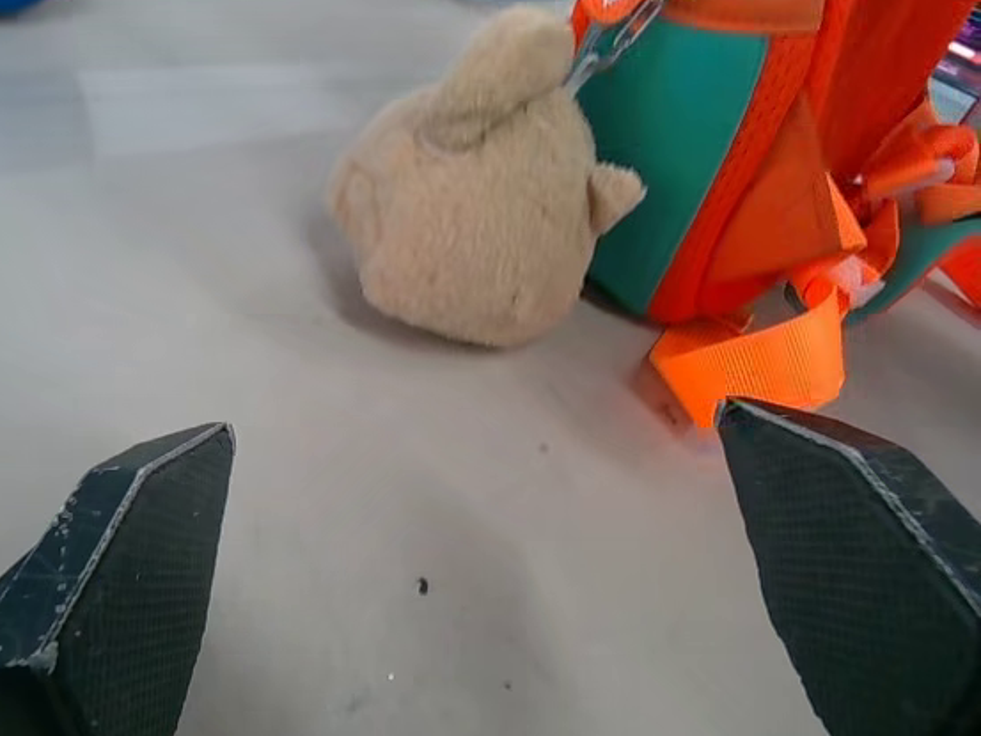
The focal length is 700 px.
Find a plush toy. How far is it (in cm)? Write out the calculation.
Pixel: (470, 199)
Endpoints: (369, 301), (584, 121)
Size in the image = √((584 − 369)² + (301 − 121)²) = 280 px
True size ≈ 7.6 cm
Depth = focal length × true size ÷ size in the image = 700 × 7.6 ÷ 280 = 19.0 cm
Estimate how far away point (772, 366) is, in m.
0.19
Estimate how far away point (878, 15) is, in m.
0.18
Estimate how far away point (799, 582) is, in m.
0.08
